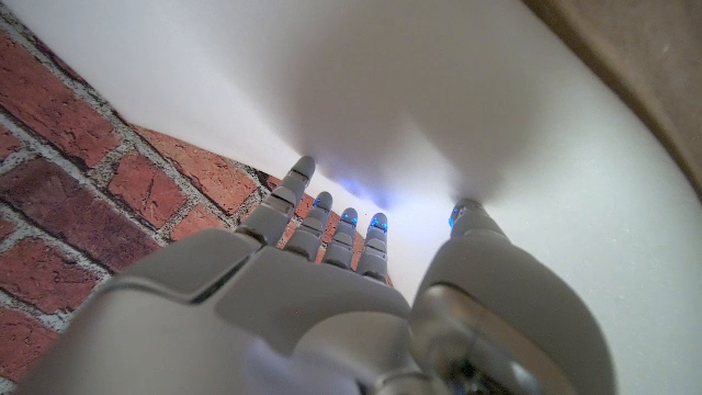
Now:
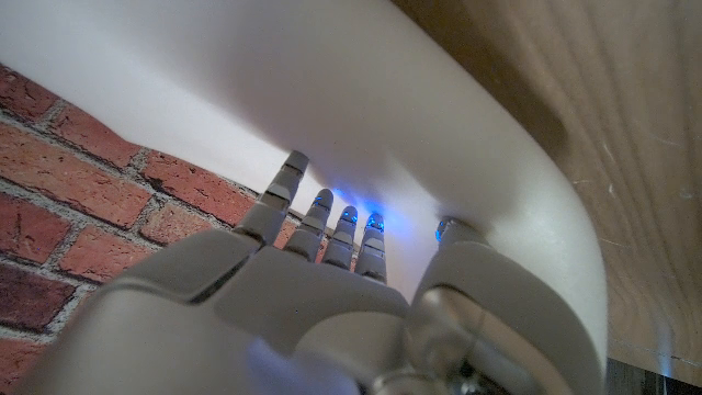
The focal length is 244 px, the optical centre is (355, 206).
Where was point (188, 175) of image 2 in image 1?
hidden
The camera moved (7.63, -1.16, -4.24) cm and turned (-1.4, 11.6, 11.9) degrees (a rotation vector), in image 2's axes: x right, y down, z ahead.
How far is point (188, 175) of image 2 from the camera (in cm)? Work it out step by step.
Same point in image 1: hidden, so can't triangulate
Estimated depth ≈ 39.8 cm
